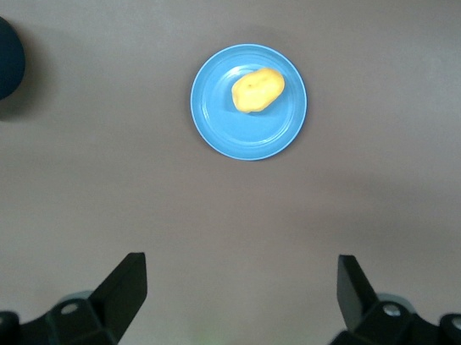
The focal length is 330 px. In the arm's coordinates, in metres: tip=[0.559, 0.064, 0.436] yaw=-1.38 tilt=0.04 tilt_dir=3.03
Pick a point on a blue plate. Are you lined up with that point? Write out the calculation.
Blue plate: at (253, 135)
Going straight down, the gripper lands at: (261, 140)
Error right in the picture ~ -0.013 m
Error up in the picture ~ 0.008 m
Picture right, in the arm's axes = (cos(yaw), sin(yaw)) = (cos(-1.38), sin(-1.38)) = (0.190, -0.982)
Picture up, in the arm's axes = (-sin(yaw), cos(yaw)) = (0.982, 0.190)
Move = error right * picture right + error up * picture up = -0.013 * (0.190, -0.982) + 0.008 * (0.982, 0.190) = (0.005, 0.014) m
New position = tip + move = (0.559, 0.064) + (0.005, 0.014) = (0.564, 0.078) m
Distance to move = sqrt(0.005**2 + 0.014**2) = 0.015 m
Lined up (within 0.02 m)? 0.015 < 0.02, so yes
